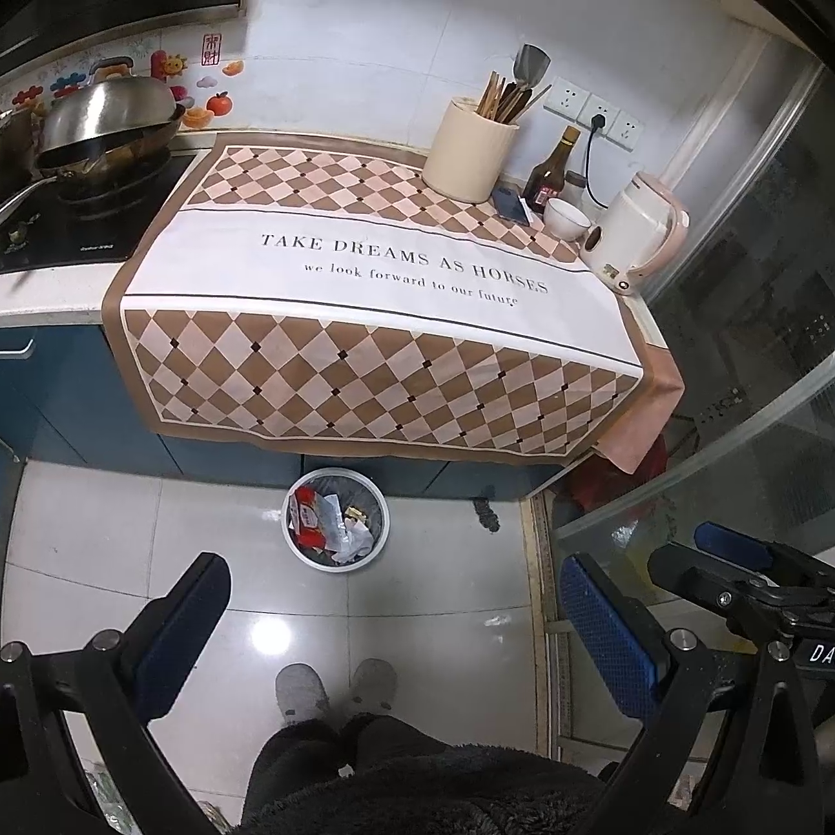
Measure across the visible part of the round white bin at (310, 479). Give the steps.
Physical size ≈ 24.7 cm
Edge pixels: (281, 520), (389, 520)
Size in the image = 389 − 281 = 108 px
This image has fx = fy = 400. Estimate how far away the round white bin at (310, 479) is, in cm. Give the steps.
Depth = focal length × physical size / size in the image = 400 × 24.7 / 108 = 91.5 cm
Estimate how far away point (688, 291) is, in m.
0.717
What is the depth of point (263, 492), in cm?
110.9
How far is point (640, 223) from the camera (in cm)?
54.2
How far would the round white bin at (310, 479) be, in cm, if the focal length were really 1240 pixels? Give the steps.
Depth = focal length × physical size / size in the image = 1240 × 24.7 / 108 = 283.6 cm
